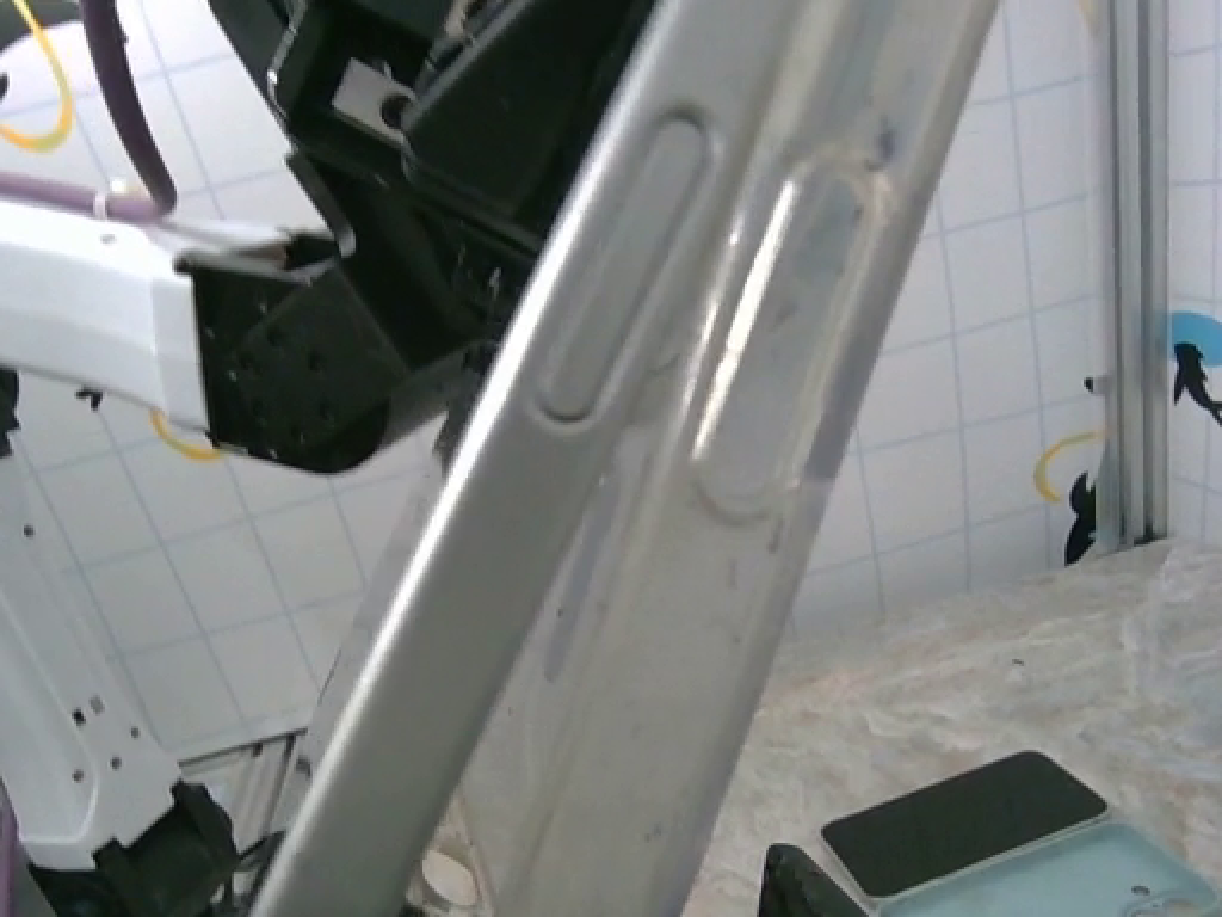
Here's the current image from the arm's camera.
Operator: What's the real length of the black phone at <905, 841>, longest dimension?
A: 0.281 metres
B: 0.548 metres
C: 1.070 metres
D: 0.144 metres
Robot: D
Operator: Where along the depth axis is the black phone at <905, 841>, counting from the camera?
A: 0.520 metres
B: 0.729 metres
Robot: A
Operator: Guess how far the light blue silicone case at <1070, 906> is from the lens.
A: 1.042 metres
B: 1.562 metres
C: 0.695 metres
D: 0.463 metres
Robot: D
